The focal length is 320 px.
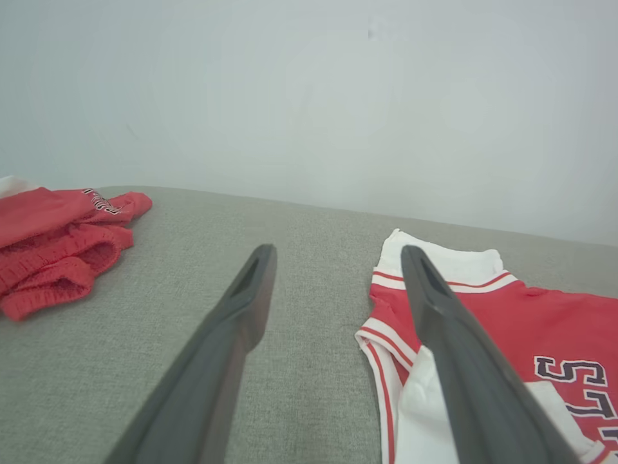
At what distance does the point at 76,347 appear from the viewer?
0.710 feet

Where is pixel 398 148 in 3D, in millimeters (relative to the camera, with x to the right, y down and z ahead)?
(173, -162, 601)

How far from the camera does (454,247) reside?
0.39 meters

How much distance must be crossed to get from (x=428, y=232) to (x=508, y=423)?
1.308 feet

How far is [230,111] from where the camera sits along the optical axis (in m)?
0.58

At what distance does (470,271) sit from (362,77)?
0.39 meters

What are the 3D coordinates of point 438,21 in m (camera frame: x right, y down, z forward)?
(0.214, -0.349, 0.509)

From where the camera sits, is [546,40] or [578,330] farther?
[546,40]

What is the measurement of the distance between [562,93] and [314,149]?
47.7cm

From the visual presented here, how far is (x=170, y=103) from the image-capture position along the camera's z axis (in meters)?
0.57

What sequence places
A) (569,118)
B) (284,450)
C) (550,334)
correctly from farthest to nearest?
(569,118), (550,334), (284,450)

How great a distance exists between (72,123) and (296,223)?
0.50 meters

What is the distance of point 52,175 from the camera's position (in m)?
0.63

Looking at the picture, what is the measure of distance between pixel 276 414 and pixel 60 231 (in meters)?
0.24

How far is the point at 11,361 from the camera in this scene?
0.20 metres

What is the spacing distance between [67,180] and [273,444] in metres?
0.69

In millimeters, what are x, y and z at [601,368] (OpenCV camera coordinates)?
(249, 116, 237)

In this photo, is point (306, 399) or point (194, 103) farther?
point (194, 103)

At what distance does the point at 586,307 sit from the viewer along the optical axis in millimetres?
299

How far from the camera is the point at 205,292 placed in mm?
270

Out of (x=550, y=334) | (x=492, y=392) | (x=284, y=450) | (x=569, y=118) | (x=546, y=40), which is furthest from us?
(x=569, y=118)

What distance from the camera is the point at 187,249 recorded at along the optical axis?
0.32 m

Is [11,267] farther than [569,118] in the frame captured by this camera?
No
